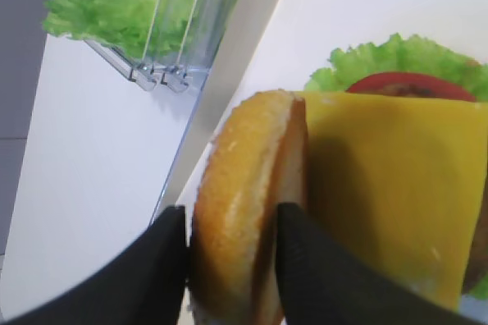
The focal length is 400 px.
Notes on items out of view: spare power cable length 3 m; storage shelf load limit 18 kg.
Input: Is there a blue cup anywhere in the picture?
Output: No, there isn't.
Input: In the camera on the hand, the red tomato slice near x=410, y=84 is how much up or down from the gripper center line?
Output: 38mm up
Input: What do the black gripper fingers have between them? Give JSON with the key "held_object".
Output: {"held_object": "a golden-brown piece of bread that looks like a bun"}
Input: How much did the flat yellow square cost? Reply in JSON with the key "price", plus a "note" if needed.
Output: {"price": null, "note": "The photo can't show what it cost."}
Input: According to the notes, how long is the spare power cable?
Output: The spare power cable is 3 m long.
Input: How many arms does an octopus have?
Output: An octopus has eight arms.
